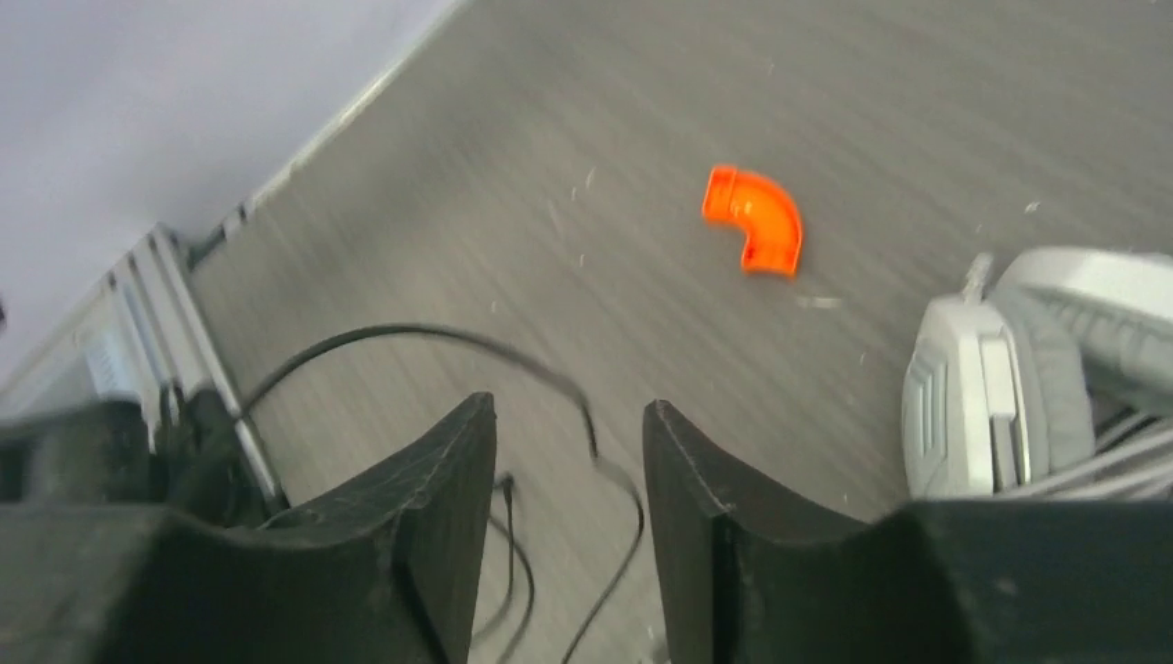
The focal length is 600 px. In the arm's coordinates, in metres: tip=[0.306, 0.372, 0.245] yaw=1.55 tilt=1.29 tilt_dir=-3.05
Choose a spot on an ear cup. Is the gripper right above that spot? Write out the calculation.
Ear cup: at (1057, 404)
Going straight down, the gripper lands at: (705, 511)
Gap right in the picture ≈ 0.145 m
Gap up in the picture ≈ 0.019 m
Picture right, in the arm's axes = (cos(yaw), sin(yaw)) = (cos(1.55), sin(1.55)) = (0.021, 1.000)
Picture up, in the arm's axes = (-sin(yaw), cos(yaw)) = (-1.000, 0.021)
Move = gap right × picture right + gap up × picture up = 0.145 × (0.021, 1.000) + 0.019 × (-1.000, 0.021) = (-0.016, 0.145) m
Target = tip + move = (0.306, 0.372) + (-0.016, 0.145) = (0.290, 0.517) m
Distance to move = √((-0.016)² + 0.145²) = 0.146 m
Lined up (within 0.02 m)? 0.146 ≥ 0.02, so no
